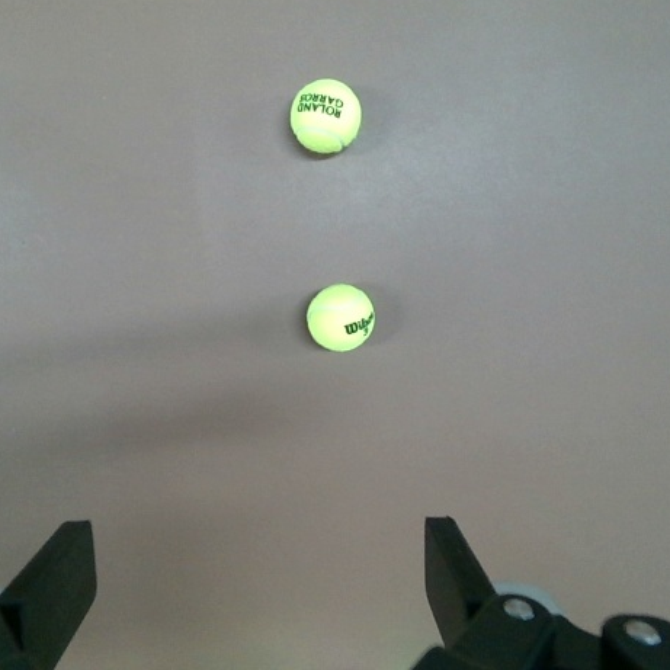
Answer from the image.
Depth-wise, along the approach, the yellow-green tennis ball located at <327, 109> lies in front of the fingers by 37.6 centimetres.
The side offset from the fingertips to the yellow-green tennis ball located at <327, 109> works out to 4.2 centimetres right.
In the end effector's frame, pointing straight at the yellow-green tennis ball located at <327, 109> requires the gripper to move up.
